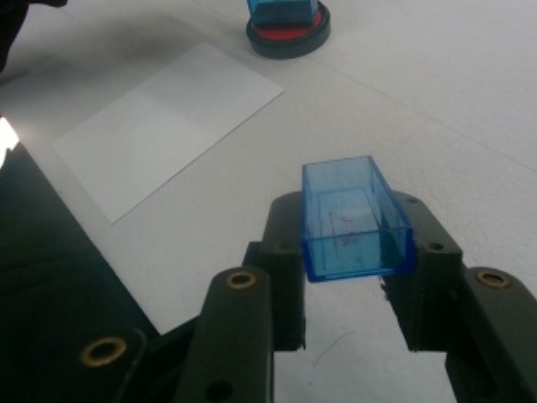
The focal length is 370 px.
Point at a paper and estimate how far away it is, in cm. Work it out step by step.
Position in the image: (153, 131)
Edge pixels: (83, 183), (238, 63)
Size in the image = √((238 - 83)² + (183 - 63)²) = 196 px
True size ≈ 14.5 cm
Distance from the camera = focal length · true size / size in the image = 370 · 14.5 / 196 = 27.4 cm
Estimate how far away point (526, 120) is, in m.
0.22
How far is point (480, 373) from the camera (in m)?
0.06
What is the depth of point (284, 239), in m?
0.08
